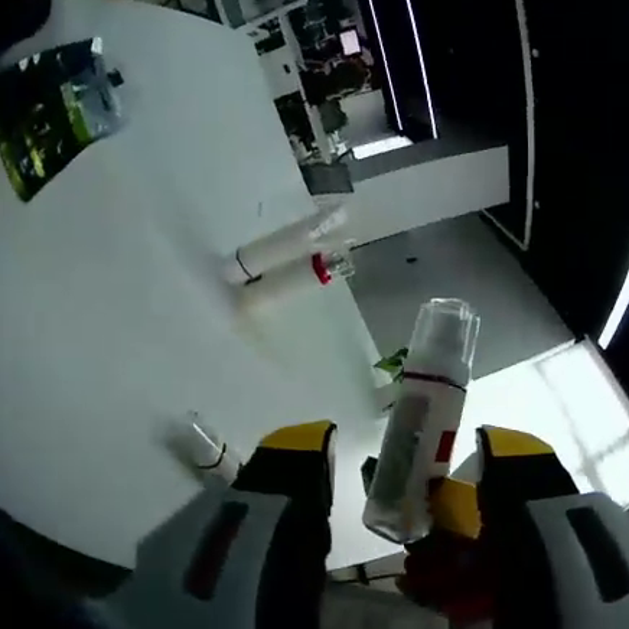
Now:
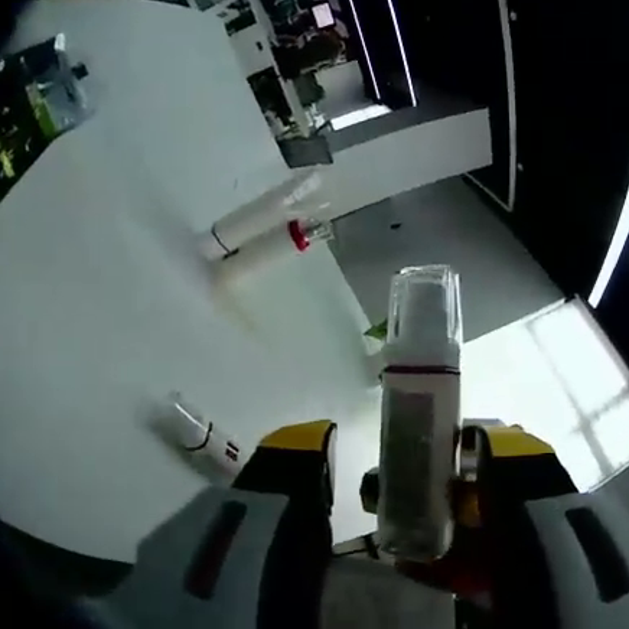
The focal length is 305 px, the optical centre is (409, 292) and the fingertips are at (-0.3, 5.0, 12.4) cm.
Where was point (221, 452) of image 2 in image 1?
[234, 472]
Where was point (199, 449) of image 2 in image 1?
[212, 468]
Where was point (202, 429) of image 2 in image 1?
[216, 449]
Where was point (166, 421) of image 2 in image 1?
[182, 439]
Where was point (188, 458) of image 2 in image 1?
[200, 476]
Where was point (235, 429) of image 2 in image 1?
[247, 450]
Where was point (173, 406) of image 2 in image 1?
[190, 424]
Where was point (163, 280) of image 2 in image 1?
[187, 300]
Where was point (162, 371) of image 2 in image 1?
[180, 389]
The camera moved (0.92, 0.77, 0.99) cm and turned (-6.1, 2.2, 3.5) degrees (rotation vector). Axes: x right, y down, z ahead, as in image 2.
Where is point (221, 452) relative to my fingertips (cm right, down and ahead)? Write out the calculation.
In image 1: (234, 472)
Lens distortion: too large to triangulate
Depth by eye: about 18.7 cm
Right of the camera: about -15.2 cm
Down from the camera: about 13.0 cm
Offset = (right, down, depth) - fingertips = (-15.2, 13.0, 18.7) - (-0.3, 5.0, 12.4) = (-14.9, 8.0, 6.3) cm
Between the fingers? no
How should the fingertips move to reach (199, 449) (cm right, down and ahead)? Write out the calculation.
In image 1: (212, 468)
Lens distortion: too large to triangulate
Depth by eye: about 17.2 cm
Right of the camera: about -16.3 cm
Down from the camera: about 12.2 cm
Offset = (right, down, depth) - fingertips = (-16.3, 12.2, 17.2) - (-0.3, 5.0, 12.4) = (-16.0, 7.2, 4.8) cm
Between the fingers? no
